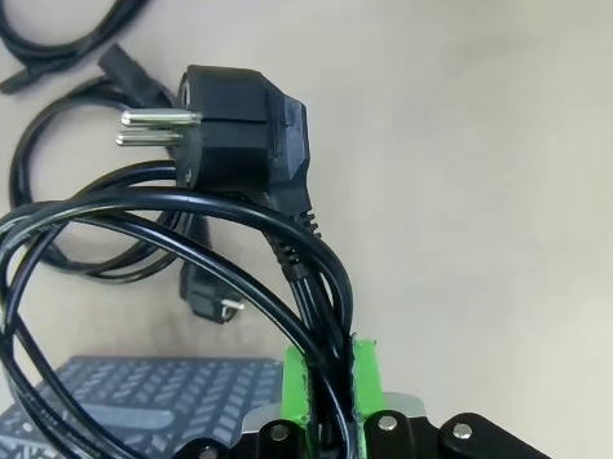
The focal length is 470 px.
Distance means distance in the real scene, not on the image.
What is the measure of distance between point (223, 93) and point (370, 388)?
0.091 metres

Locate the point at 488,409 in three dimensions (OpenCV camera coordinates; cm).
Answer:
(14.0, 13.9, 32.5)

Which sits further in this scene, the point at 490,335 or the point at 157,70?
the point at 490,335

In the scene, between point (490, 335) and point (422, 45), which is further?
point (490, 335)

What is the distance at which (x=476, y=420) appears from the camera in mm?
101

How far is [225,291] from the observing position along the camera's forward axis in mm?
293

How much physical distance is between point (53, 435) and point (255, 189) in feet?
0.448

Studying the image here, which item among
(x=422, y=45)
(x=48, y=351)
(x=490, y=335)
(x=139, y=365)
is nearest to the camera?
(x=422, y=45)

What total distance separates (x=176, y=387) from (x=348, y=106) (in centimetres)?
21.5

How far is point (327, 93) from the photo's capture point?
11.12 inches

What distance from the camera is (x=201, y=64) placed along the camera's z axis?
11.25 inches

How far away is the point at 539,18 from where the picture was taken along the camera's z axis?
0.253 metres

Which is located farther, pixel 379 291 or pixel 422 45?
pixel 379 291

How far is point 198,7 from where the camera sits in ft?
0.908

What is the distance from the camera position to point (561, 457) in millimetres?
331

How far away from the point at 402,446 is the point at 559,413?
30.8 centimetres

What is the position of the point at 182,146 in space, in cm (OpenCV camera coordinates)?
(-3.6, -2.4, 13.3)

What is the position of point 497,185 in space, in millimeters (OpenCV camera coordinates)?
(122, -29, 284)

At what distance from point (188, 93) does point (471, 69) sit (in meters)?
0.202

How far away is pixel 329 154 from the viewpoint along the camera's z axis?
0.958 ft

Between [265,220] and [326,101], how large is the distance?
0.174 meters

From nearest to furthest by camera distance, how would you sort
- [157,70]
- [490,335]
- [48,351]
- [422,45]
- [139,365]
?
[422,45], [157,70], [490,335], [139,365], [48,351]

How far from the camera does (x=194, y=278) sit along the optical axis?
0.296m
